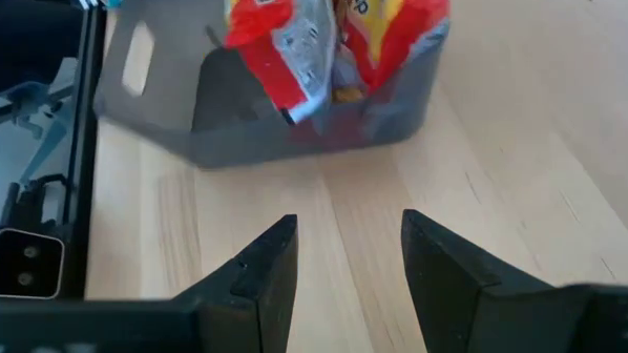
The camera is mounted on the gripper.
The depth of the grey bin at pixel (263,140) is 0.249 metres.
The real-world distance between the grey bin at pixel (263,140) and the point at (326,261) is approximately 0.101 metres.
The range from the camera to the point at (546,215) is 0.178 metres.
For the point at (326,261) versus the point at (466,58), the deeper object is the point at (466,58).
In camera coordinates, the point at (562,225) has a depth of 0.174 metres.
